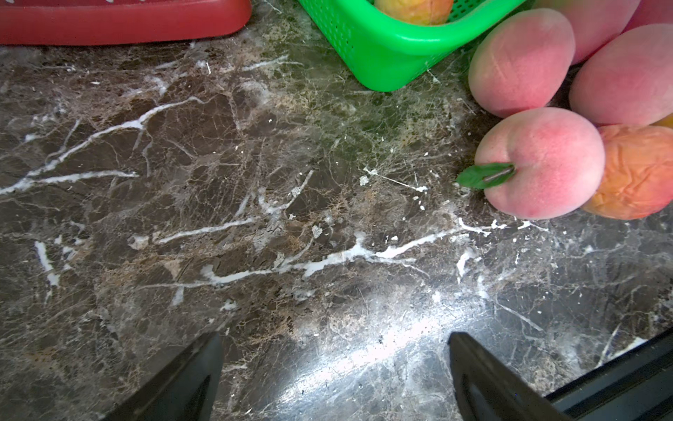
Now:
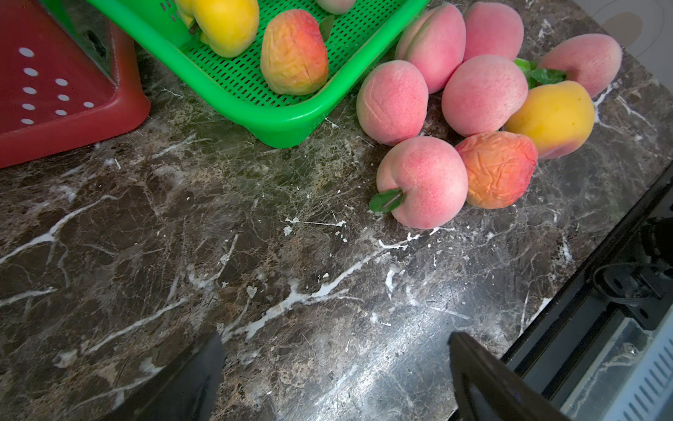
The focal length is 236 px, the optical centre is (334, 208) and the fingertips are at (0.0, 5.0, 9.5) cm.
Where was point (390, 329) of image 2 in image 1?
[452, 314]
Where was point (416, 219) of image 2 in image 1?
[524, 202]
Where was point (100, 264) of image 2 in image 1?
[179, 162]
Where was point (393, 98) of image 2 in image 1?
[533, 54]
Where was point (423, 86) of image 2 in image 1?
[572, 48]
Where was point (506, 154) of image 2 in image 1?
[664, 154]
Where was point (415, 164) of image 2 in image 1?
[549, 136]
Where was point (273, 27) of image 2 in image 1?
out of view
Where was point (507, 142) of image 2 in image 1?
[669, 139]
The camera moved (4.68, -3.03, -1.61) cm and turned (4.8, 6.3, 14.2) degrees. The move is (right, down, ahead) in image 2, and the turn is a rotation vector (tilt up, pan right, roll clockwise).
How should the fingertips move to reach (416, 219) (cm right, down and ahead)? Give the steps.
Match in image 1: (524, 202)
Lens distortion: small
With the camera's turn undone = (524, 202) rotated by (-4.8, -6.3, -14.2) degrees = (480, 182)
Shift in x = 480 − 416 = 64 px
Pixels from centre = 480 − 334 = 146 px
Depth = (focal length × move right − pixels from centre × move ahead) / shift = (236 × 4.68 − 146 × (-1.61)) / 64 = (1104.48 − (-235.06)) / 64 = 1339.54 / 64 = 20.9 cm
Right of the camera = (x − centre x) × depth / focal length = (416 − 334) × 20.9 / 236 = 7.3 cm
Down from the camera = (y − centre y) × depth / focal length = (219 − 208) × 20.9 / 236 = 1.0 cm
From the fingertips = (right, down, depth) − fingertips = (7.3, 1.0, 20.9) − (0.0, 5.0, 9.5) = (7.3, -4.0, 11.4) cm
Would the fingertips close on that exact spot? no
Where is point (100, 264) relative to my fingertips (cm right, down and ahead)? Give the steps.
Match in image 1: (179, 162)
Lens distortion: small, but non-square pixels can throw off triangulation
Depth ≈ 21.5 cm
Right of the camera ≈ -21.3 cm
Down from the camera ≈ 4.7 cm
From the fingertips = (right, down, depth) − fingertips = (-21.3, 4.7, 21.5) − (0.0, 5.0, 9.5) = (-21.3, -0.3, 12.0) cm
Would the fingertips close on that exact spot? no
